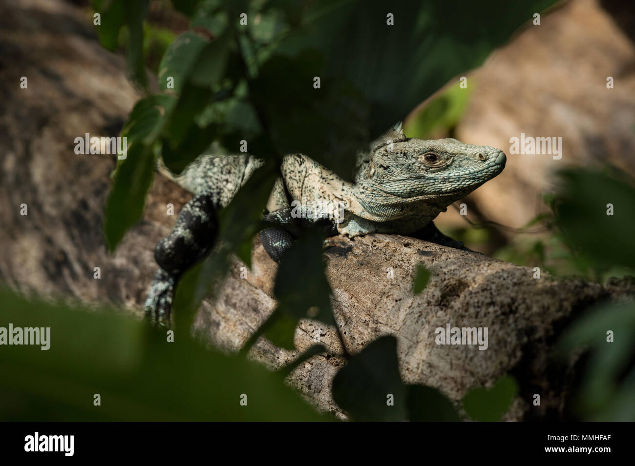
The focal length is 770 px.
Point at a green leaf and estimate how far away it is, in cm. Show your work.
Pixel: (135, 167)
Edges: (110, 250), (158, 94)
Size in the image = sqrt((158 - 110)^2 + (250 - 94)^2) = 163 px
Real size ≈ 7.5 cm
Distance from the camera = focal length * real size / size in the image = 770 * 7.5 / 163 = 35.4 cm
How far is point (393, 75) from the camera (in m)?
0.342
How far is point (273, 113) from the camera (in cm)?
31.8
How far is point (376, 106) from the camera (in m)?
0.327
